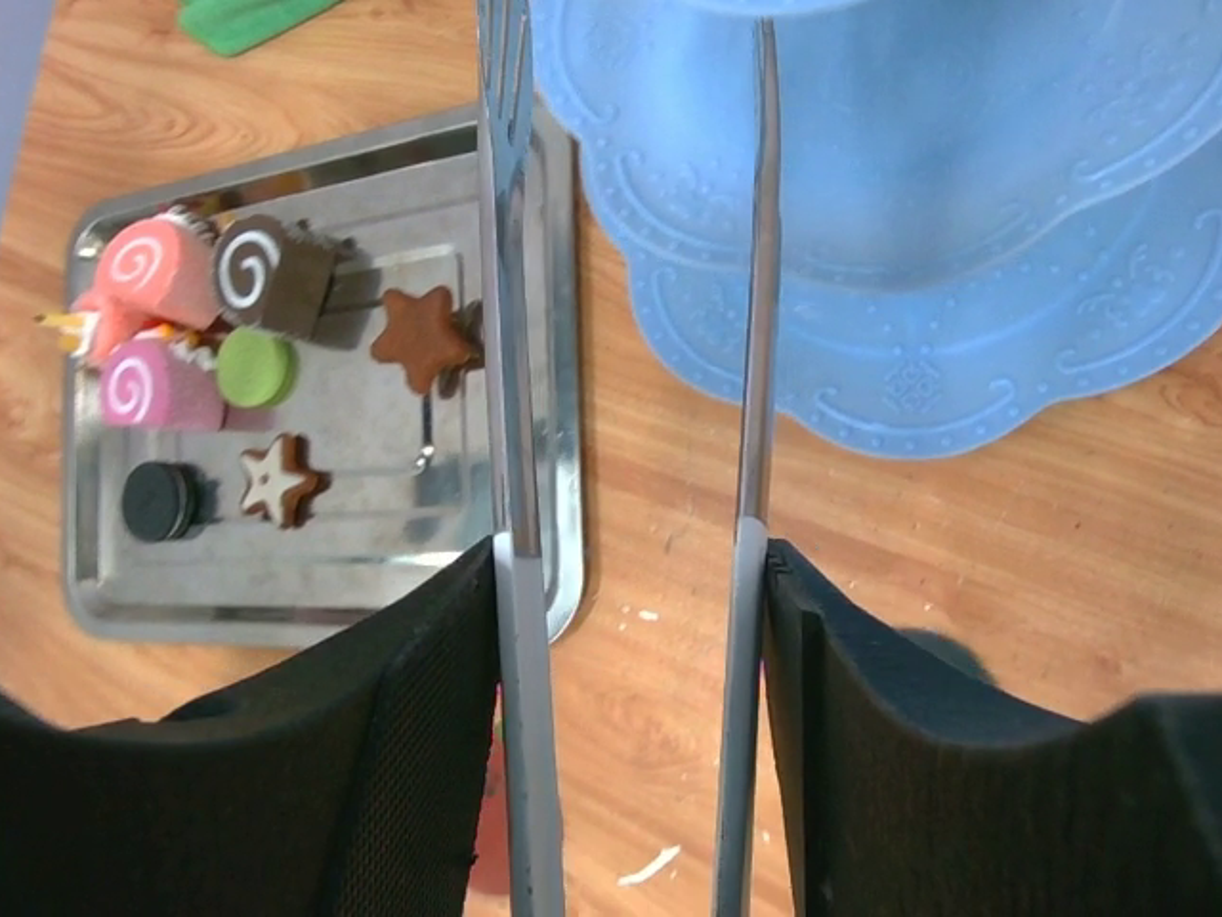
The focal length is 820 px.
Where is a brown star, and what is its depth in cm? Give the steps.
Pixel: (422, 342)
Opposite edges: (394, 289), (436, 377)
Span in the image = sqrt((436 - 394)^2 + (377 - 289)^2) = 98 px
Physical span: about 4.7 cm
Depth = focal length * physical span / span in the image = 820 * 4.7 / 98 = 39.3 cm
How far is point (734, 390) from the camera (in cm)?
32.3
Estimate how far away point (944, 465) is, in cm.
31.2
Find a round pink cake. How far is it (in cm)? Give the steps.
Pixel: (157, 386)
Opposite edges: (102, 381), (217, 387)
Span in the image = sqrt((217 - 102)^2 + (387 - 381)^2) = 115 px
Physical span: about 6.1 cm
Depth = focal length * physical span / span in the image = 820 * 6.1 / 115 = 43.5 cm
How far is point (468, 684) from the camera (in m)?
0.111
